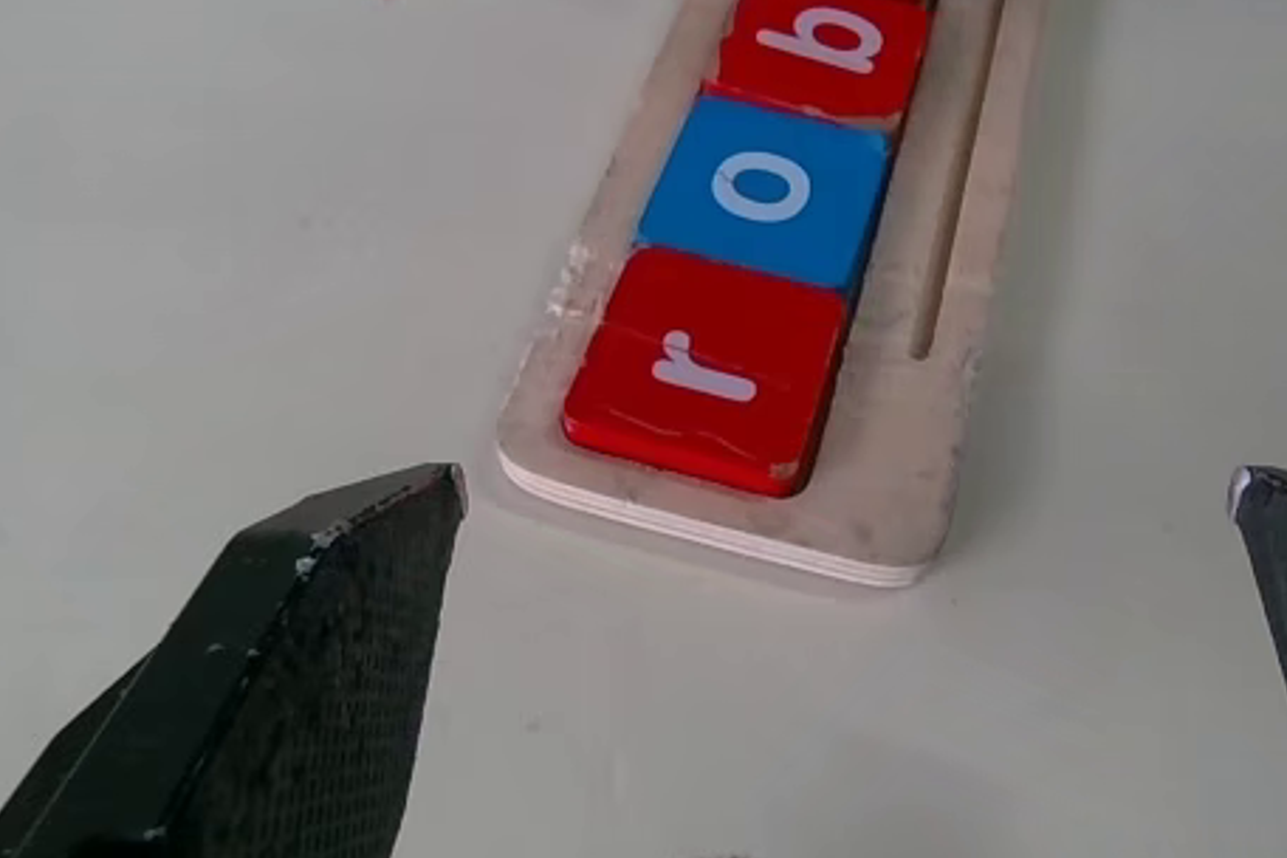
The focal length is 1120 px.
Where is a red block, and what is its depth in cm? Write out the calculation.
Pixel: (704, 376)
Edges: (592, 340), (825, 400)
Apparent span = √((825 − 592)² + (400 − 340)²) = 241 px
Actual span ≈ 3.1 cm
Depth = focal length × actual span ÷ apparent span = 1120 × 3.1 ÷ 241 = 14.4 cm
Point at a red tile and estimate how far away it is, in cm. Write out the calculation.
Pixel: (831, 49)
Edges: (731, 20), (912, 82)
Apparent span = √((912 − 731)² + (82 − 20)²) = 191 px
Actual span ≈ 3.0 cm
Depth = focal length × actual span ÷ apparent span = 1120 × 3.0 ÷ 191 = 17.6 cm
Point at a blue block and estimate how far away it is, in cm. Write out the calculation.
Pixel: (766, 190)
Edges: (668, 166), (876, 217)
Apparent span = √((876 − 668)² + (217 − 166)²) = 214 px
Actual span ≈ 3.1 cm
Depth = focal length × actual span ÷ apparent span = 1120 × 3.1 ÷ 214 = 16.2 cm
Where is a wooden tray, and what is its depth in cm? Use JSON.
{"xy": [867, 523], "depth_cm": 14.0}
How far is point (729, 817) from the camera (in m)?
0.126
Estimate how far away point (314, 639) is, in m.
0.069
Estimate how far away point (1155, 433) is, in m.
0.152
